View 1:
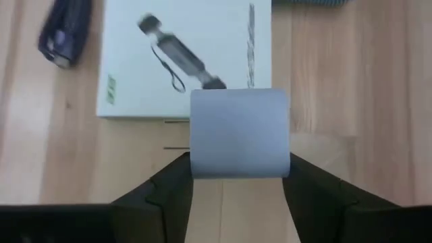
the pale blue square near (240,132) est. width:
4 cm
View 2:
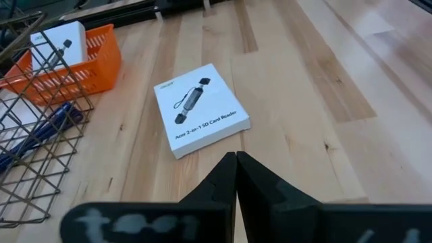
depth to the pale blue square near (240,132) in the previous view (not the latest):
9 cm
